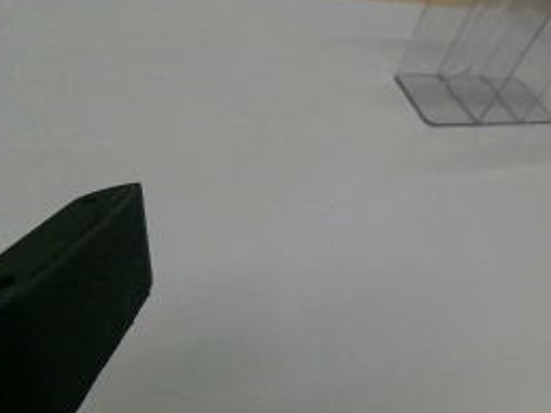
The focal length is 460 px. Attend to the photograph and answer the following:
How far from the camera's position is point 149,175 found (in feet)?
0.762

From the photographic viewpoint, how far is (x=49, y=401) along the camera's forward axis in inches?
2.71

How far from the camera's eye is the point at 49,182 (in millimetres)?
219

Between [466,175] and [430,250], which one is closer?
[430,250]

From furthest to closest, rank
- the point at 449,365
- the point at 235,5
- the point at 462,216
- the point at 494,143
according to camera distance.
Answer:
1. the point at 235,5
2. the point at 494,143
3. the point at 462,216
4. the point at 449,365

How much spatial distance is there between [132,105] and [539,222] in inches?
9.66

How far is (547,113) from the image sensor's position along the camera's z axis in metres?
0.326

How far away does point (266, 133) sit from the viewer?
0.879ft

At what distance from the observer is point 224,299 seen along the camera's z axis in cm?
19.7

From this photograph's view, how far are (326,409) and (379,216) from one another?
10.6 cm

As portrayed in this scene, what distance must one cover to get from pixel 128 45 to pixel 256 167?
0.400 ft

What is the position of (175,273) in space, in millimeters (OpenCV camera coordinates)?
(-41, 28, 201)

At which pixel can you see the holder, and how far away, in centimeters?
(509, 50), 26.2 centimeters

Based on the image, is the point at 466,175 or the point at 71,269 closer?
the point at 71,269

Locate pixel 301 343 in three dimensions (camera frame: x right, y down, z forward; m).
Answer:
(0.011, 0.056, 0.190)

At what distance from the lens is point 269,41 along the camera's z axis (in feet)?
1.089

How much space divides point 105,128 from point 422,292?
0.589 feet

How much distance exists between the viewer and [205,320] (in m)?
0.189
